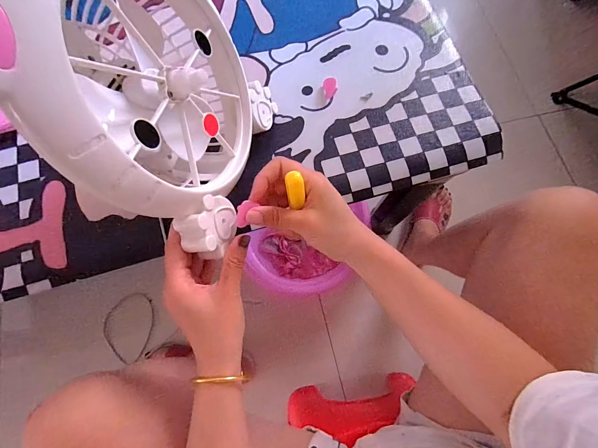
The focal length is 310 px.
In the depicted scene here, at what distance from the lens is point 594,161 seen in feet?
2.944

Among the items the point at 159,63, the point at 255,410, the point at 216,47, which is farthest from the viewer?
the point at 255,410

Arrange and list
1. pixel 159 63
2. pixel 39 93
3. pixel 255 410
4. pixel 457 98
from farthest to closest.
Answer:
1. pixel 255 410
2. pixel 457 98
3. pixel 159 63
4. pixel 39 93

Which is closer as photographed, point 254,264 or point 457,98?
point 457,98

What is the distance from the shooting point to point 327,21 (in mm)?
470

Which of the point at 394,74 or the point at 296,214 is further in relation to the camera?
the point at 394,74

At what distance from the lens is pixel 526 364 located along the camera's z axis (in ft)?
0.953

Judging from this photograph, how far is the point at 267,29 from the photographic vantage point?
0.467 metres

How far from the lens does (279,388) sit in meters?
0.733

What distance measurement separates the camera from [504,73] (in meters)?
1.097

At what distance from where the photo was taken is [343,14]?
47.5cm

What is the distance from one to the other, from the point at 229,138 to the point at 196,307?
0.694 ft

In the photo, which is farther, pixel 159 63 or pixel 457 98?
pixel 457 98

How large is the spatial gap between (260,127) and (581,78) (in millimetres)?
1009

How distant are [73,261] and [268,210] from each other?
0.270m

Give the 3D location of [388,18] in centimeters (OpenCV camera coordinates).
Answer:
(13.8, -31.5, 47.3)

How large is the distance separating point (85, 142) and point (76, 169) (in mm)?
19

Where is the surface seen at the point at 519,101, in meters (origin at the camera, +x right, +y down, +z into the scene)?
(0.767, -0.427, 1.071)

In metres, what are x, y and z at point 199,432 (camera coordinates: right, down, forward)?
(-0.089, 0.187, 0.276)

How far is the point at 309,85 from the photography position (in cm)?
44.3

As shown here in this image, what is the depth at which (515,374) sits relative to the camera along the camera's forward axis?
0.929ft

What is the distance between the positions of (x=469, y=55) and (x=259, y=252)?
3.688 feet

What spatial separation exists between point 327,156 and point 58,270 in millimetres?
362
